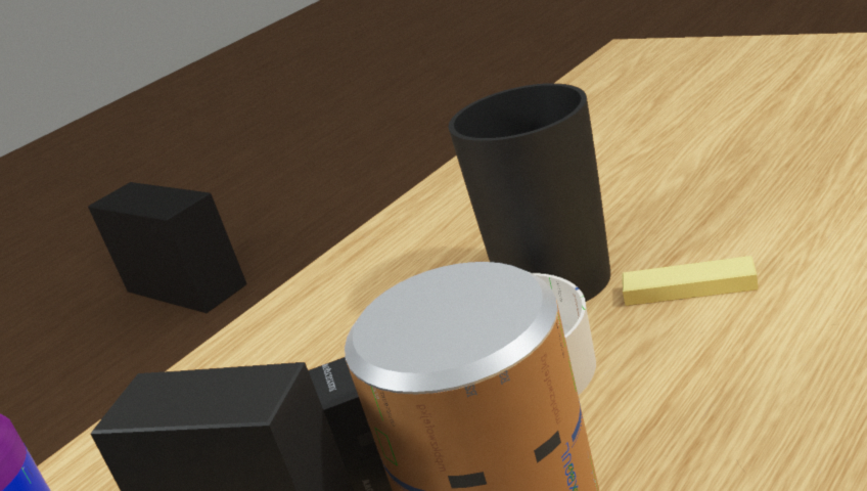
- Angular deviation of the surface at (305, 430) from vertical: 0°
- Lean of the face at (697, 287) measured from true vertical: 0°
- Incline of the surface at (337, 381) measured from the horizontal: 0°
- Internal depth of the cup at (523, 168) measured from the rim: 10 cm
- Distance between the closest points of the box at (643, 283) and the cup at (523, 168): 1 cm
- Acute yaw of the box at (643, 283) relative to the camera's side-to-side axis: 9°
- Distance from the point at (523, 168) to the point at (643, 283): 9 cm
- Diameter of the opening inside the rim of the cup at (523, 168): 7 cm
